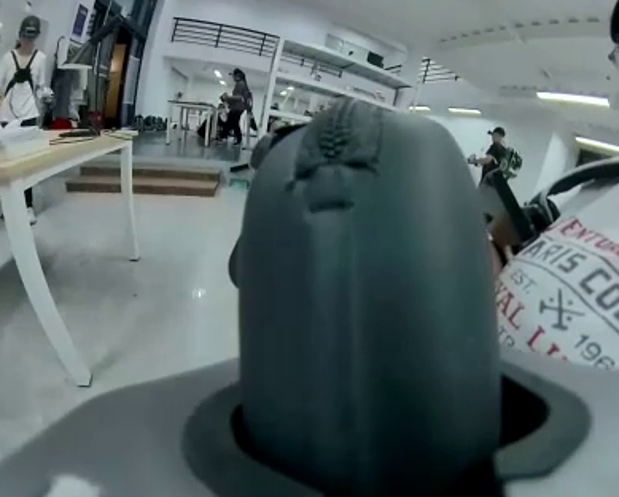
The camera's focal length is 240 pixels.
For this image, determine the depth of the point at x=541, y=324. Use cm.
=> Close to 15.0 centimeters.
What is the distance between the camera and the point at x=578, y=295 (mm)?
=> The depth is 127 millimeters.
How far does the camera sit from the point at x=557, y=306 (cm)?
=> It's 14.2 centimeters away.
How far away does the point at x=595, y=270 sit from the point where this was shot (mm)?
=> Approximately 119 millimeters.
